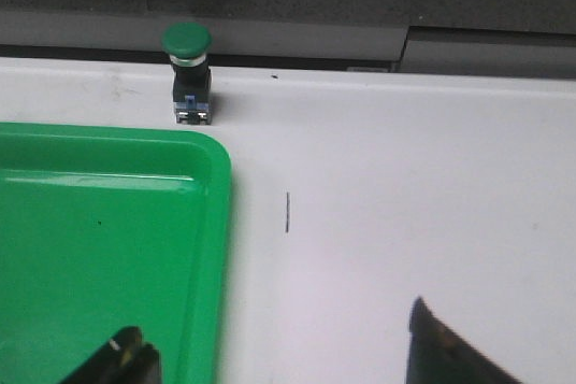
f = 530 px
Alignment to the green button, two components please: lateral and vertical.
6.8 centimeters to the left / 5.5 centimeters up
Find the distance between the green button and the camera.
39.7 centimeters
